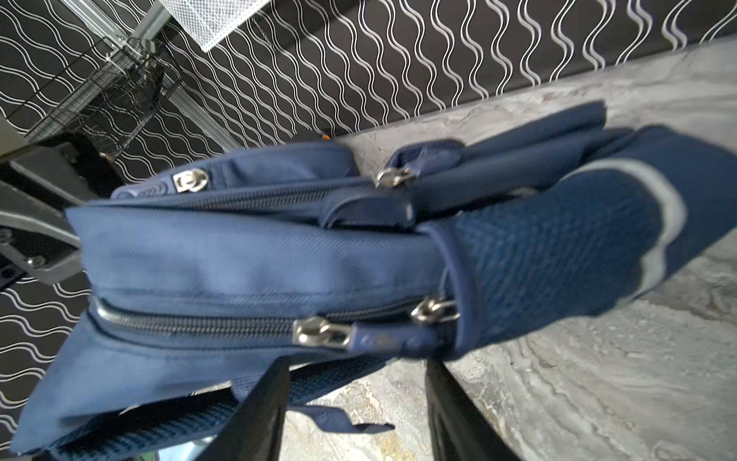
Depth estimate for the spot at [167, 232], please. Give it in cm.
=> about 10.2 centimetres
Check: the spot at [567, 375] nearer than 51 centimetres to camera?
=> yes
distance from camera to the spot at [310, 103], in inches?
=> about 26.3 inches
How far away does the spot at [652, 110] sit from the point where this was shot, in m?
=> about 0.325 metres
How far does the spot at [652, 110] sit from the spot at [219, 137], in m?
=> about 1.015 metres
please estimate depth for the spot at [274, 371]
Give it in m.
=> about 0.084 metres
